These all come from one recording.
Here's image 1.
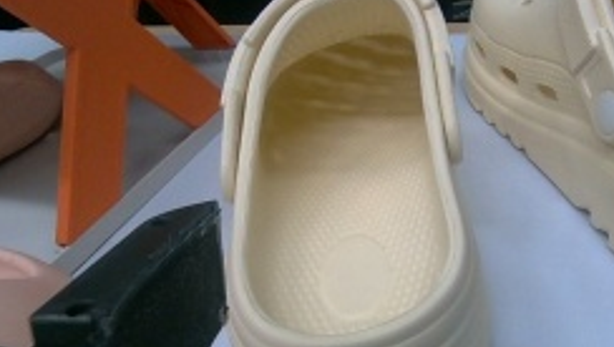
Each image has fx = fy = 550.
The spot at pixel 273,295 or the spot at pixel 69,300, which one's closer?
the spot at pixel 69,300
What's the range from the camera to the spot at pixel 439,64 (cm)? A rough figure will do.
about 20 cm
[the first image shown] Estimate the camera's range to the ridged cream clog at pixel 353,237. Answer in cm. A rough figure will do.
about 20 cm
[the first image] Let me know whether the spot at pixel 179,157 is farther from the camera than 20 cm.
yes
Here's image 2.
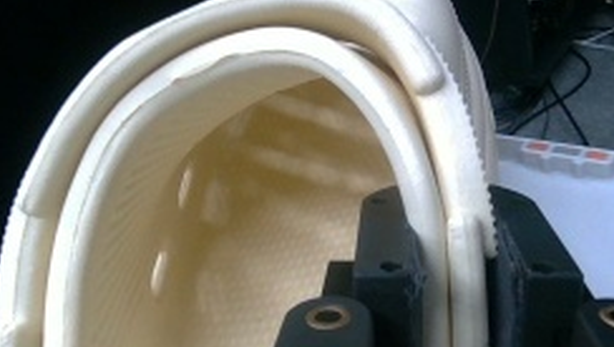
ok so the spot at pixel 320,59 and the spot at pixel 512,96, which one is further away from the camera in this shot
the spot at pixel 512,96
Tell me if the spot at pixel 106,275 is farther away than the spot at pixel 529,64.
no
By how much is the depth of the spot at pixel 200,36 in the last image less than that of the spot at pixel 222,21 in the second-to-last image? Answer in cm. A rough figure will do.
156 cm
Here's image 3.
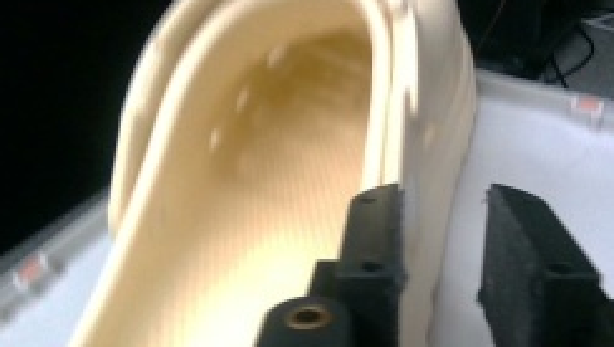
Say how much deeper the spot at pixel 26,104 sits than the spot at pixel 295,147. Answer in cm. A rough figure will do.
about 59 cm
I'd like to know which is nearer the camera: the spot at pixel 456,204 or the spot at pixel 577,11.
the spot at pixel 456,204
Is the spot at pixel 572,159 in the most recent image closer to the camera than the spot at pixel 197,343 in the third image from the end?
no
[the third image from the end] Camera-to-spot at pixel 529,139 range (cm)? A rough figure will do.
about 26 cm
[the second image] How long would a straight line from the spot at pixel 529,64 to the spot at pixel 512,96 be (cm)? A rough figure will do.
about 15 cm
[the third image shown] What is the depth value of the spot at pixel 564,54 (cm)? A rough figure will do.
about 168 cm
